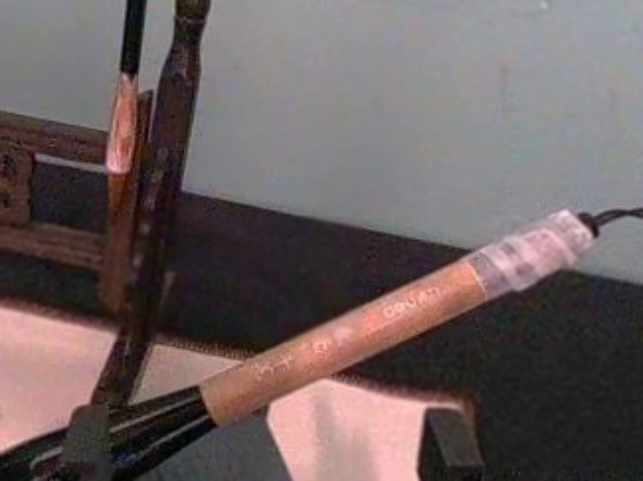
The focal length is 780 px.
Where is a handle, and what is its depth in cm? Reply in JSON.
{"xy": [554, 242], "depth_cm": 20.7}
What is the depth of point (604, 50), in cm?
42.8
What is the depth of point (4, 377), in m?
0.323
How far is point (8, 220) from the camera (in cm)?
31.9
